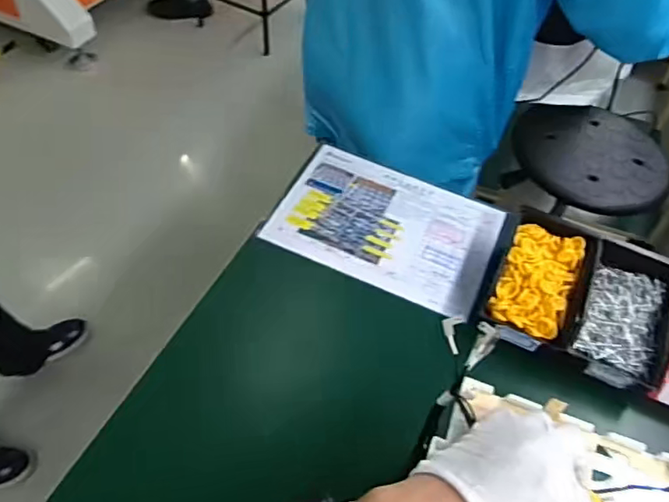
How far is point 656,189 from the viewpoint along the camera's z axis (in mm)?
1027

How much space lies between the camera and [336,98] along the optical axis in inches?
36.53

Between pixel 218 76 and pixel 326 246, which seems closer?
pixel 326 246

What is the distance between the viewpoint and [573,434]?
1.436 feet

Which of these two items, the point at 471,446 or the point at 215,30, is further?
the point at 215,30

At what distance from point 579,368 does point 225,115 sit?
2169 mm

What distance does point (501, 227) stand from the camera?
0.80m

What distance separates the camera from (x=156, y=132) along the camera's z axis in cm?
259.3

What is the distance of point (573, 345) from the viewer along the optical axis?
2.127ft

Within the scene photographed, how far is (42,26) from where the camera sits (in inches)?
84.10

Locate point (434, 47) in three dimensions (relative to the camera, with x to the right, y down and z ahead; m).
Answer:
(0.132, -0.266, 0.733)

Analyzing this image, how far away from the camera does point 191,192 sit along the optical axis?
2.69m

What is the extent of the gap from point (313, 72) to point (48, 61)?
177.6 cm

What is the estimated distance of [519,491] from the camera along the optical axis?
36.7 centimetres

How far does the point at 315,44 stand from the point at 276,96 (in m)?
1.58

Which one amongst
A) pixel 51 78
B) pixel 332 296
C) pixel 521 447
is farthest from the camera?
pixel 51 78

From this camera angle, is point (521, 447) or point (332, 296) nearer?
point (521, 447)

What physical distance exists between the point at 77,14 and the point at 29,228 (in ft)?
3.29

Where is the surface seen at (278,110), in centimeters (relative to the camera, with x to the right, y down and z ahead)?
(-24.2, -60.9, 244.3)

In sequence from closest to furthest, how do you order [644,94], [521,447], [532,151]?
[521,447], [532,151], [644,94]

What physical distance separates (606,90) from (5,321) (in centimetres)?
139.1

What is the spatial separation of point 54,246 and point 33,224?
144 mm

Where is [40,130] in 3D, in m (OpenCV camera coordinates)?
(-1.244, -0.509, 2.412)
